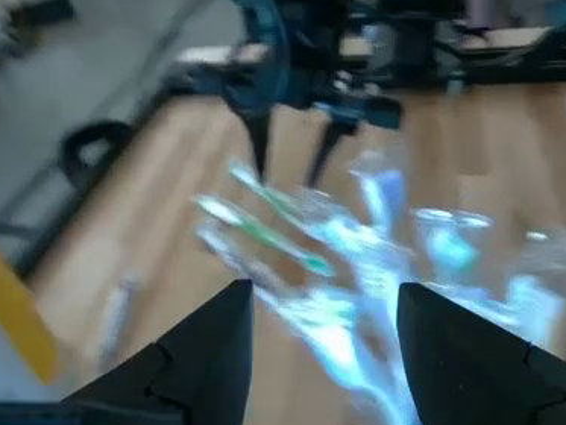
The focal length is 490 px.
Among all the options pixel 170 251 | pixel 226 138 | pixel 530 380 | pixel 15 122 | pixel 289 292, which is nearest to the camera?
pixel 530 380

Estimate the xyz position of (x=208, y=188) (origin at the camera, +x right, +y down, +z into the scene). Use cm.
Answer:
(-8.6, -2.7, 57.0)

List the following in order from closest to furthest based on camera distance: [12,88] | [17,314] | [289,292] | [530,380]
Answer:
1. [530,380]
2. [17,314]
3. [289,292]
4. [12,88]

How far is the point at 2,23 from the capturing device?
355.3cm

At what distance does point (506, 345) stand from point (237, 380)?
0.04 meters

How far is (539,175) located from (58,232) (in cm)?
51.4

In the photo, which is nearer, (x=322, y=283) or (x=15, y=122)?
(x=322, y=283)

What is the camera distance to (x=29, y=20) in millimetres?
3760

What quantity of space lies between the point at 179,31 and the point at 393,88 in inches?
121.24

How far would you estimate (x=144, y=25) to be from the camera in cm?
360.9

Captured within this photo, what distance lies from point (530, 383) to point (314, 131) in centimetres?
58.1

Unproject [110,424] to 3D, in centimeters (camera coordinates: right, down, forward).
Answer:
(-1.3, 1.7, 3.8)

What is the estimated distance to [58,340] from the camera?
1.325 feet

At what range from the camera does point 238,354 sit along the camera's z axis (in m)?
0.09

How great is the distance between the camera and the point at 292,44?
36.5 cm

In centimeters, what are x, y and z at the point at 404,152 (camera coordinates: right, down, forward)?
(13.9, -6.8, 56.6)

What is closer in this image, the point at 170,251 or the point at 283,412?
the point at 283,412

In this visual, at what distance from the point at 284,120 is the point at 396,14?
191 mm

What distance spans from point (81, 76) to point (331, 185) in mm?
2957

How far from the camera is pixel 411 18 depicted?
60.9 cm

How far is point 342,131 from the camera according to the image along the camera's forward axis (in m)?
0.43

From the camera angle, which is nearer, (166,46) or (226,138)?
(226,138)

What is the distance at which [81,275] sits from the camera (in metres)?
0.49
